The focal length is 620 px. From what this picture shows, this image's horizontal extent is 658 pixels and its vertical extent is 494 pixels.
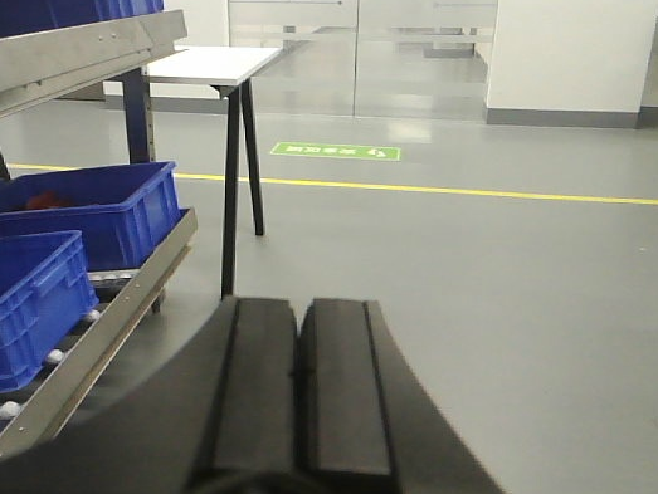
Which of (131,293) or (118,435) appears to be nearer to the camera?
(118,435)

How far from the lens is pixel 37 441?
101.4cm

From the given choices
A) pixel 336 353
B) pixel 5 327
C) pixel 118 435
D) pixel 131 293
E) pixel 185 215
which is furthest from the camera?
pixel 185 215

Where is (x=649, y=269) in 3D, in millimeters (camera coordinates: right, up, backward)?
(1114, -75, -2253)

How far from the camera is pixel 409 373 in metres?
0.102

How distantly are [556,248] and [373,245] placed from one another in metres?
0.683

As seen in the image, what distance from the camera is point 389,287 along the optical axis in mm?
2077

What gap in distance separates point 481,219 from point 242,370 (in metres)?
2.622

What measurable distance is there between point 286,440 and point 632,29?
4.475 m

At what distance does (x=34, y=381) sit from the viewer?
1084 mm

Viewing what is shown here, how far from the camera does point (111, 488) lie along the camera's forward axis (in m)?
0.064

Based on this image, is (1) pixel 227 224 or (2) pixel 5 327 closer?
(2) pixel 5 327

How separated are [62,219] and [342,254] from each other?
1128 mm

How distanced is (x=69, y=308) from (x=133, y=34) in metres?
0.600

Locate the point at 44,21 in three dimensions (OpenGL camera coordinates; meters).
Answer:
(-0.615, 0.488, -1.277)

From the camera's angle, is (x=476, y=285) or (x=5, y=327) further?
(x=476, y=285)

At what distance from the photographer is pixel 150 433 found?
0.077 metres

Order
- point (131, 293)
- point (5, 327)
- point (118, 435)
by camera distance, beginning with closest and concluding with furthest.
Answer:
point (118, 435)
point (5, 327)
point (131, 293)

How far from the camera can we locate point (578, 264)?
2268 mm

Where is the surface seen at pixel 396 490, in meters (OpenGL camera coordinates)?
(0.008, -0.028, -0.075)

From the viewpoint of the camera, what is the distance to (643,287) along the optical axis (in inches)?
83.91

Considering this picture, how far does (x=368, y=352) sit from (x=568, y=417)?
157.0 cm

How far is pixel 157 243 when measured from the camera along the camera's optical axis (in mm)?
1567
